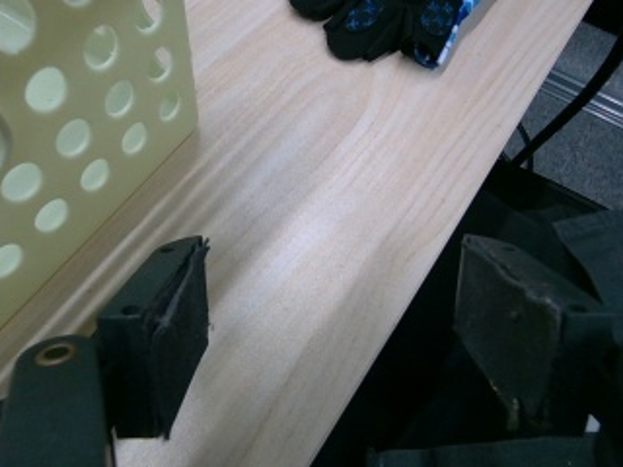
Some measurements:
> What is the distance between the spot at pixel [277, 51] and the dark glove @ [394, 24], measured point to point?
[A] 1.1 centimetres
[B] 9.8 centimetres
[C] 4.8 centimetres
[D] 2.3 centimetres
[C] 4.8 centimetres
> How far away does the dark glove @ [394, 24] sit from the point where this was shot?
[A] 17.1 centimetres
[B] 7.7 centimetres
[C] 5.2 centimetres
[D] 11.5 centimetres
[A] 17.1 centimetres
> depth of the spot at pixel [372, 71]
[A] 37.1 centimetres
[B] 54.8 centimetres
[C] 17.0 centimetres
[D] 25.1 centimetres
[C] 17.0 centimetres
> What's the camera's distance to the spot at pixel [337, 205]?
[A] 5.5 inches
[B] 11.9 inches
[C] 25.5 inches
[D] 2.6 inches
[A] 5.5 inches
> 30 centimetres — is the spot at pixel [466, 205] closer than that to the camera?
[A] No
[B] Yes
[B] Yes
